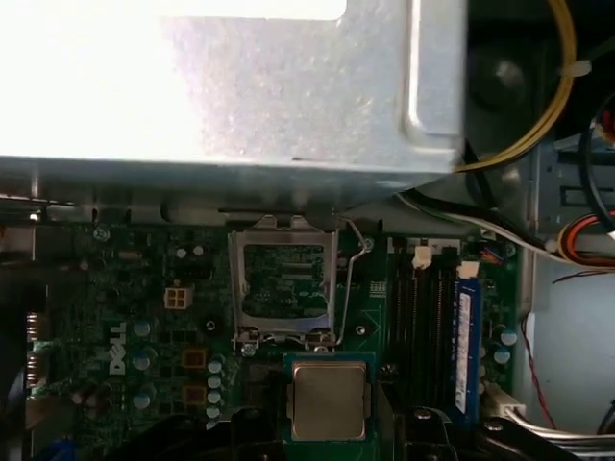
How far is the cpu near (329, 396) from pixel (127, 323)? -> About 108 mm
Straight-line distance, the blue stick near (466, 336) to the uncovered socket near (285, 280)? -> About 88 mm
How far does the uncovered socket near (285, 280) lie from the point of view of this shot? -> About 192 mm
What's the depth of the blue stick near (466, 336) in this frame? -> About 170 mm
